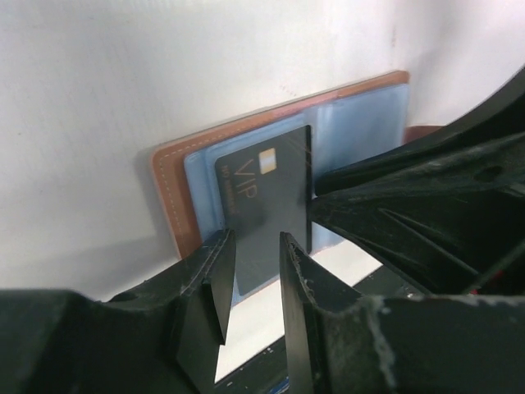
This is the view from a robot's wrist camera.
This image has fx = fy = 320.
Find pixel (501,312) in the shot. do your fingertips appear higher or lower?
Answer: higher
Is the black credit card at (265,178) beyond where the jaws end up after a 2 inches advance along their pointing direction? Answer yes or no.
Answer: no
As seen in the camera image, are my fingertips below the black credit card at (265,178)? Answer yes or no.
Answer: yes
